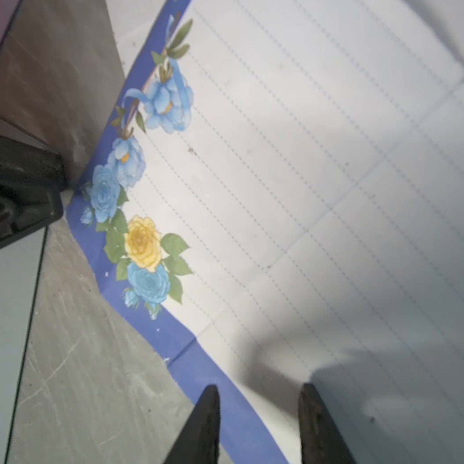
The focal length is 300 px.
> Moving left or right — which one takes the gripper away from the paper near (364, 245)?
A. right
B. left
B
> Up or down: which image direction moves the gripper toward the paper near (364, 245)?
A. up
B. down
A
